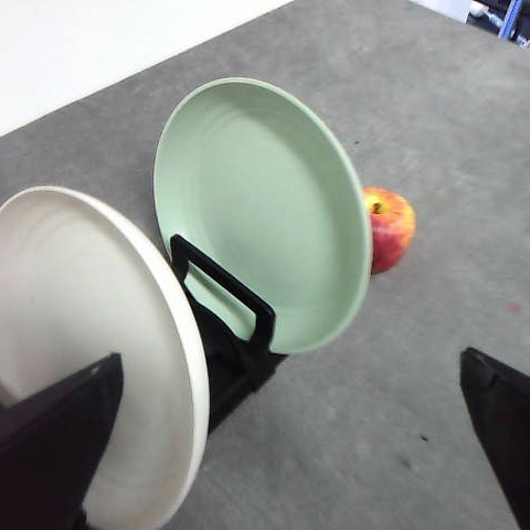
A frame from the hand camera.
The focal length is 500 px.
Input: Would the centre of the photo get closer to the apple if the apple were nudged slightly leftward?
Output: yes
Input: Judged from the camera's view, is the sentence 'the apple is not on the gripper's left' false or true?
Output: true
